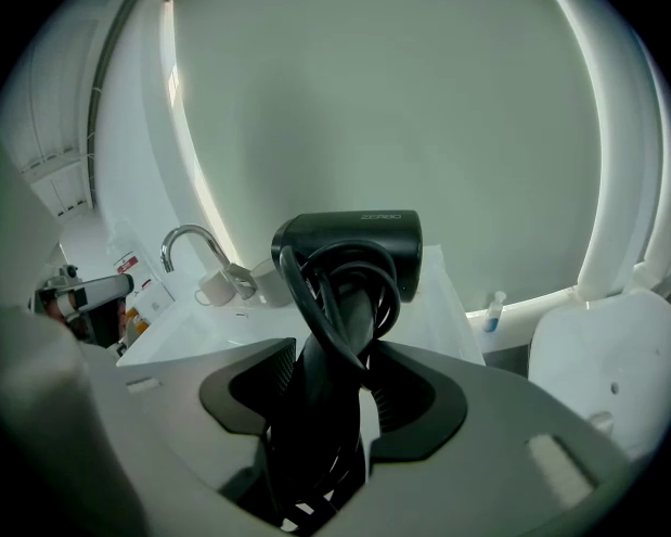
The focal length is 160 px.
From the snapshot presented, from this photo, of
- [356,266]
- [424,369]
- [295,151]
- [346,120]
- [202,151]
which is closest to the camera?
[424,369]

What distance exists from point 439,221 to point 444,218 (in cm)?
1.7

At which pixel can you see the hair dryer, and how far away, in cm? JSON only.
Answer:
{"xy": [350, 251], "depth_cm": 11.1}

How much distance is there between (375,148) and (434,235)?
28.3 cm

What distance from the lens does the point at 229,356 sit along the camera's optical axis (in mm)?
68

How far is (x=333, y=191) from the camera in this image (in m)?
0.42

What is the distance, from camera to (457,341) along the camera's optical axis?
0.19 meters

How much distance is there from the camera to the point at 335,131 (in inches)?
13.25

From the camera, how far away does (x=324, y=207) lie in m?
0.46

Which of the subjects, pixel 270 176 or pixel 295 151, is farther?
pixel 270 176

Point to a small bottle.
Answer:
[493,311]

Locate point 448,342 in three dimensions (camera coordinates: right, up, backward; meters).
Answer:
(0.161, -0.107, -0.197)

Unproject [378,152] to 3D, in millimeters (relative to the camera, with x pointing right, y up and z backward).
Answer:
(107, 284, -342)

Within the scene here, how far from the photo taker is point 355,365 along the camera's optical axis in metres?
0.08

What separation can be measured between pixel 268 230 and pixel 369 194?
0.36 meters

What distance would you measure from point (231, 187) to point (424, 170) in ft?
2.02

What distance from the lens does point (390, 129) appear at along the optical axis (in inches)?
12.00

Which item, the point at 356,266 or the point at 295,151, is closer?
the point at 356,266

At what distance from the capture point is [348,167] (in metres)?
0.38
